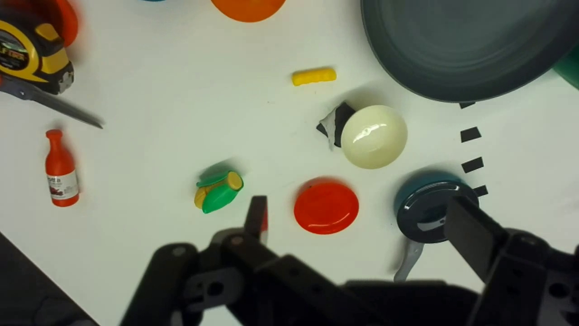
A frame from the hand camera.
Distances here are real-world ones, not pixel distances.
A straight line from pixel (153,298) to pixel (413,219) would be 451 mm long.
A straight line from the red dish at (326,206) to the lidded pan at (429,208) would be 146 mm long.
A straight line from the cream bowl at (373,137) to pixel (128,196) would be 367 mm long.
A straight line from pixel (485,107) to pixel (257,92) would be 295 mm long.
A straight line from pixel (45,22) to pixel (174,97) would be 144 mm long.
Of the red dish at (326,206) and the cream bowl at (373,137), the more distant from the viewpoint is the red dish.
